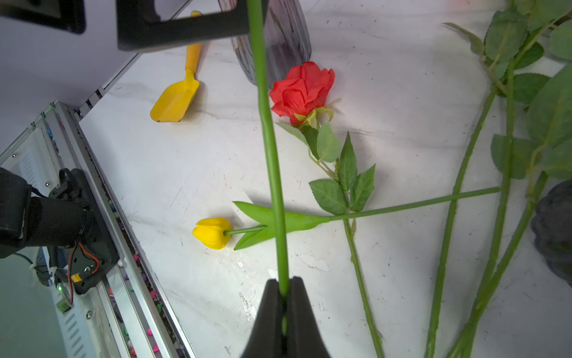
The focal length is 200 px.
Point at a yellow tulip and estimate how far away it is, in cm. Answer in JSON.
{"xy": [209, 229], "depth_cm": 23.4}
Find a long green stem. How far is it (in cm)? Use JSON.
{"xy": [281, 257], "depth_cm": 8.2}
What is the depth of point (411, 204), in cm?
21.5
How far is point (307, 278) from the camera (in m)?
0.223
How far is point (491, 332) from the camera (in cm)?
17.4
